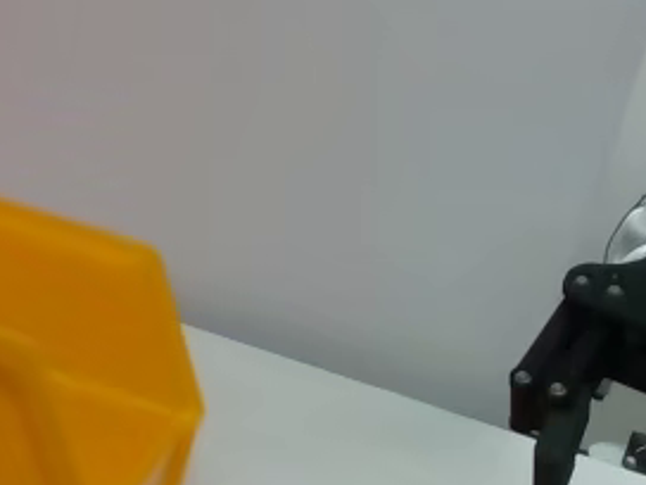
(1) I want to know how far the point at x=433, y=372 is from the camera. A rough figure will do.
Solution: The point at x=433, y=372 sits about 90 centimetres away.
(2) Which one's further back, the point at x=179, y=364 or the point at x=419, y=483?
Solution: The point at x=419, y=483, by depth.
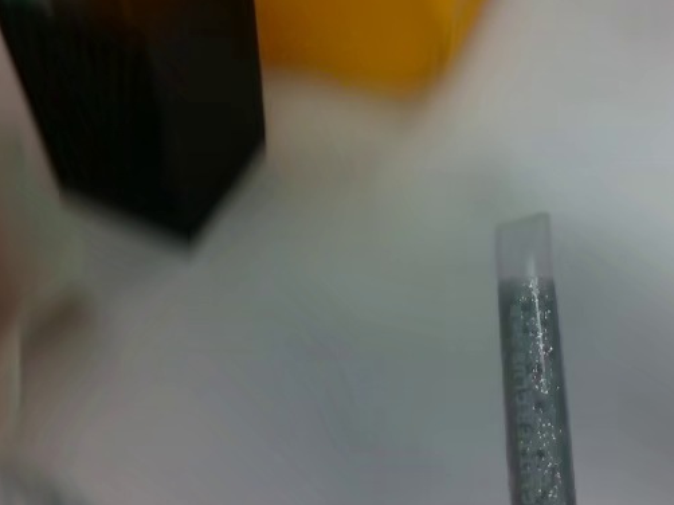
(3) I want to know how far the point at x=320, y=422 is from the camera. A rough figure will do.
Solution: The point at x=320, y=422 sits about 30 centimetres away.
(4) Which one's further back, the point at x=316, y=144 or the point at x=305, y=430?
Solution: The point at x=316, y=144, by depth.
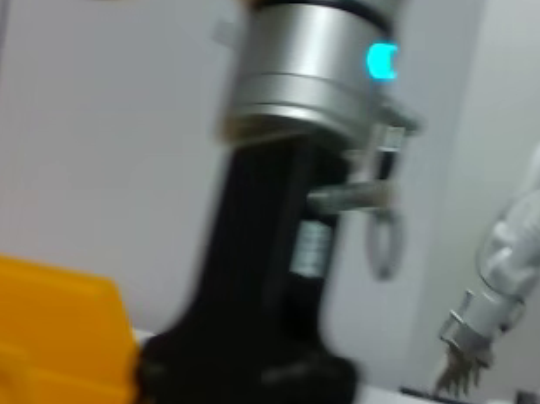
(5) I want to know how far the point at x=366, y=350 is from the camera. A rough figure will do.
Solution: The point at x=366, y=350 sits about 92 centimetres away.
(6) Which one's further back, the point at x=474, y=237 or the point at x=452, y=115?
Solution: The point at x=474, y=237, by depth.
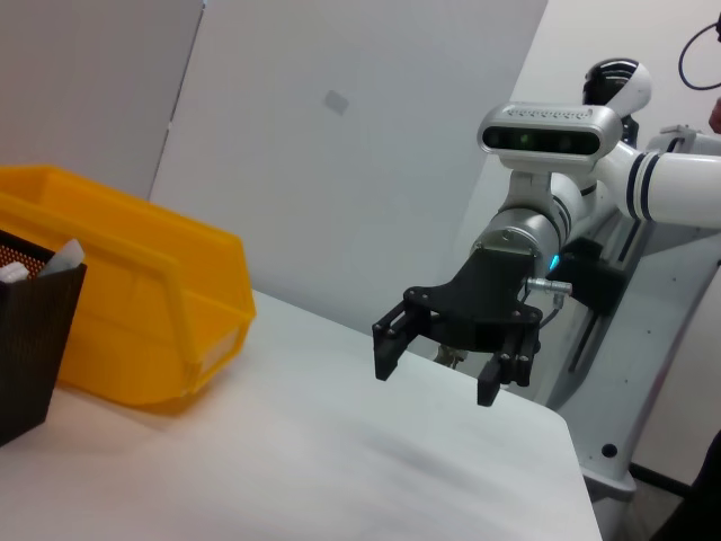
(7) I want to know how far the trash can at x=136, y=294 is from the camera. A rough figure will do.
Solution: The trash can at x=136, y=294 sits about 47 centimetres away.
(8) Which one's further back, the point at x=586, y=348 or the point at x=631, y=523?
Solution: The point at x=631, y=523, by depth.
